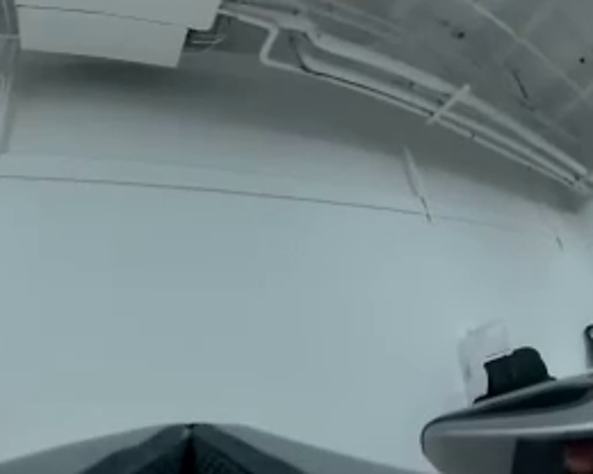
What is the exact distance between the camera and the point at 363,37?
87.22 inches

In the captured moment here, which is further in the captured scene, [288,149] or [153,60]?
[288,149]

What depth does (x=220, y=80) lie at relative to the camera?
2034 millimetres

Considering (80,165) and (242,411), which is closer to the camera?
(242,411)

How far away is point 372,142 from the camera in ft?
8.066

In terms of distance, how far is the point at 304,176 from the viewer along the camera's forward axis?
1940 mm

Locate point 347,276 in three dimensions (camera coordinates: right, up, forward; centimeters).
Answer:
(25.4, -19.3, 173.5)

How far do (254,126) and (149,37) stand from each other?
0.753m

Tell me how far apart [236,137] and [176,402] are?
1369 mm

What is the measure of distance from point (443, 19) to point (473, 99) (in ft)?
3.225

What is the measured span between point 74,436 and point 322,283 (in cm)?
121.1

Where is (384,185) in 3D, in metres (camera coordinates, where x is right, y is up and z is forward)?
(0.561, 0.324, 2.265)

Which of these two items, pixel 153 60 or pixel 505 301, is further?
pixel 505 301

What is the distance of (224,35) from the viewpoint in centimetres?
183.0

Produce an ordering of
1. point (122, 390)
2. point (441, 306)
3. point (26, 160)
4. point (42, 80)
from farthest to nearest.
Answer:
point (441, 306)
point (42, 80)
point (26, 160)
point (122, 390)

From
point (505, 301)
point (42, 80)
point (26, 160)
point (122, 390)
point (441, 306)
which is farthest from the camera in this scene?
point (505, 301)

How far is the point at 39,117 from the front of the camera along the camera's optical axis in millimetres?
1312

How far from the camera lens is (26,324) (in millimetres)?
902

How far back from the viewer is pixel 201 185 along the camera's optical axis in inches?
61.31

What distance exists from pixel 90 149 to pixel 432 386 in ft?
6.687

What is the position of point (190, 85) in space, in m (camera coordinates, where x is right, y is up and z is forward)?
(-0.584, 0.913, 1.892)

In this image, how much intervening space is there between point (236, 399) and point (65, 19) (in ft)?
5.964

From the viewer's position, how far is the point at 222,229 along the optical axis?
4.910 ft
